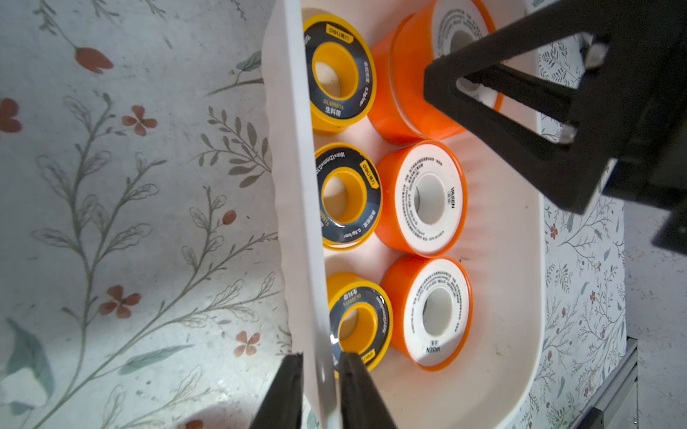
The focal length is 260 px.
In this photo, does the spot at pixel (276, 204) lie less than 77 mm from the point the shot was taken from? No.
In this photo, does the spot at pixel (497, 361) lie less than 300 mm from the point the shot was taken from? Yes.
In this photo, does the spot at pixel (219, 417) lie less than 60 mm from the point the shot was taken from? No.
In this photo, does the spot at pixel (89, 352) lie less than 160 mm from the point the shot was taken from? Yes.
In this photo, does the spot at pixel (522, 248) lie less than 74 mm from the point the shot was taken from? No.
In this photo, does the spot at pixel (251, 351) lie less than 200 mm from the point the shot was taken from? Yes.
